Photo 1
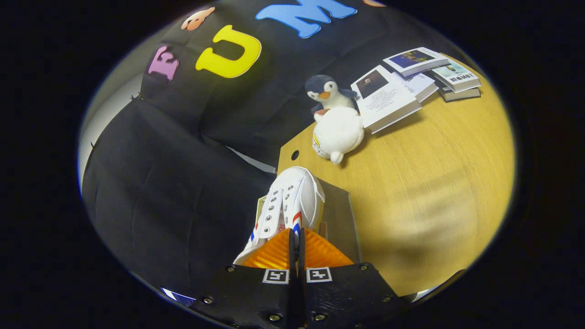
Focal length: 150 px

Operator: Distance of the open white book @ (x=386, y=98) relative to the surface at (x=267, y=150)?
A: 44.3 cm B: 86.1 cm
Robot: B
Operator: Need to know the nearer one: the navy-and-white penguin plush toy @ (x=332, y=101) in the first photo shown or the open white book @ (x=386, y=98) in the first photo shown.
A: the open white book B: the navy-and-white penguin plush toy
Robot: A
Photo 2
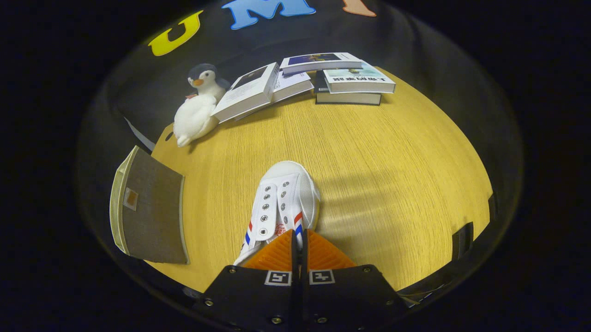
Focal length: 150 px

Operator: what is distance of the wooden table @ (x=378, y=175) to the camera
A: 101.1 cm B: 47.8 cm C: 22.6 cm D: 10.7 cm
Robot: C
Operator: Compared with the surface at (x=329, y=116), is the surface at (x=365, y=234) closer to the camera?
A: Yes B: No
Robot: A
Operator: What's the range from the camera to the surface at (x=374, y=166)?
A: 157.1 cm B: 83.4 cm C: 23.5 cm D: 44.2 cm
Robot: C
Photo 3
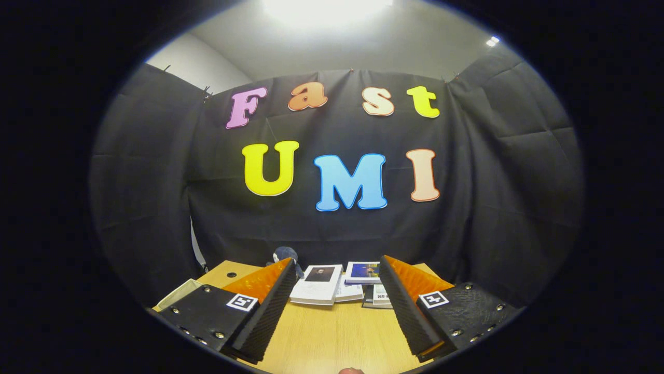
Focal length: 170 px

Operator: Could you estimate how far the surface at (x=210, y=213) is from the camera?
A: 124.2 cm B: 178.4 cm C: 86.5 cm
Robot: C
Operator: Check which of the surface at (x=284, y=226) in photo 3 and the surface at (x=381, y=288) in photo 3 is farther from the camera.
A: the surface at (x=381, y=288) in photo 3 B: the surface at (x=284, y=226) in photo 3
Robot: B
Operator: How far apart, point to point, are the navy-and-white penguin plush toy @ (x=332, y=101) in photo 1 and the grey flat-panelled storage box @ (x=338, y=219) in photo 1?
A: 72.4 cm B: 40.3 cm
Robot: B
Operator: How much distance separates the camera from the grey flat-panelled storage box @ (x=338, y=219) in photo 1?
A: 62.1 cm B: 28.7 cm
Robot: B
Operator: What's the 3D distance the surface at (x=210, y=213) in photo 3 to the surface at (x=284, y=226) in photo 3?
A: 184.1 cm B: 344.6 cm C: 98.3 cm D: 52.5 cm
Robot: D
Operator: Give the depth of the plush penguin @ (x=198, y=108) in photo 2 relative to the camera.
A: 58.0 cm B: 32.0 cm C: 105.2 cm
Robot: B
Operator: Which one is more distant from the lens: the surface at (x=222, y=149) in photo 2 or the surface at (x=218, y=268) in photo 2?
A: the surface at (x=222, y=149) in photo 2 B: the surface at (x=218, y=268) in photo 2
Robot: A
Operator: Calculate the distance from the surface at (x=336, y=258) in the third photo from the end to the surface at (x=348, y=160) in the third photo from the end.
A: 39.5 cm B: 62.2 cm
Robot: A
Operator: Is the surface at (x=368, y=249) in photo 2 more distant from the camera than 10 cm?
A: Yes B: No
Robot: A
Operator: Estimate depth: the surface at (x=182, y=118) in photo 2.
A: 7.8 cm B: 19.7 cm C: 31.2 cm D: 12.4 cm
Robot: C
